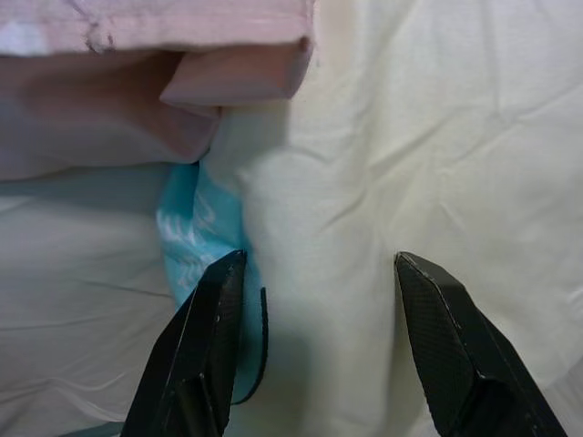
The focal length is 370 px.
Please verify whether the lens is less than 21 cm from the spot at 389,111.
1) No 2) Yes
2
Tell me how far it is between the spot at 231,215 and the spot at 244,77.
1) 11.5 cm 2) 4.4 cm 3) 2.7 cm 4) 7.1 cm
2
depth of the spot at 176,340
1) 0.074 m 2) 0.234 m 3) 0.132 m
1
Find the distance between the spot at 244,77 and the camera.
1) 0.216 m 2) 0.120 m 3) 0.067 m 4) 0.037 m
3
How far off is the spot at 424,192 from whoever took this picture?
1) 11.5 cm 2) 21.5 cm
1
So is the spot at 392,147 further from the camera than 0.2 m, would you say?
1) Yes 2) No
2
